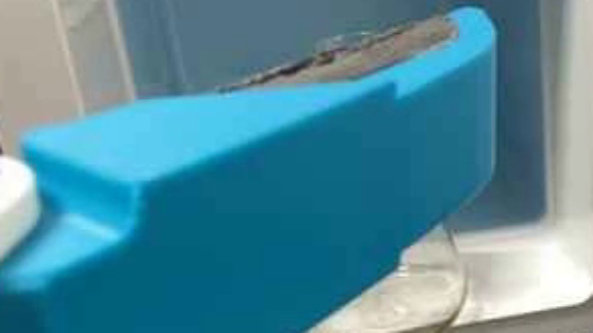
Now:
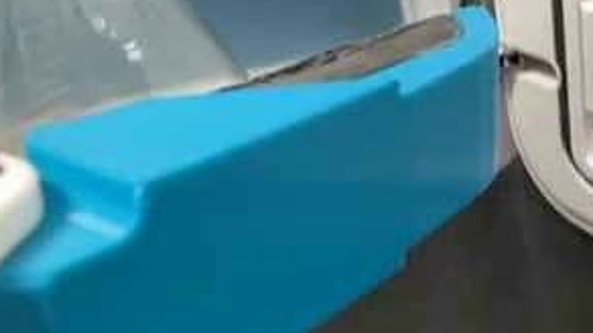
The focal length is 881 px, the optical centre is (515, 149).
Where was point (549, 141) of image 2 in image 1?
out of view
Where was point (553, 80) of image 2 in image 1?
out of view
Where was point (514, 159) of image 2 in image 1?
out of view
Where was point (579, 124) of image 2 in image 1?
out of view
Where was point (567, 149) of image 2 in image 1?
out of view
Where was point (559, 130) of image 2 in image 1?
out of view
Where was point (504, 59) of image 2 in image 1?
out of view
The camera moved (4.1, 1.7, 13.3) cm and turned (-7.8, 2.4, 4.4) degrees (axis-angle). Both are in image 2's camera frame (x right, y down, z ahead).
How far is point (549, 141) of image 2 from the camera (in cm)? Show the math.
Match in image 1: out of view, so can't triangulate
Estimated depth ≈ 27.6 cm
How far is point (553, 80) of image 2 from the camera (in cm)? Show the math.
Match in image 1: out of view, so can't triangulate
Estimated depth ≈ 26.5 cm
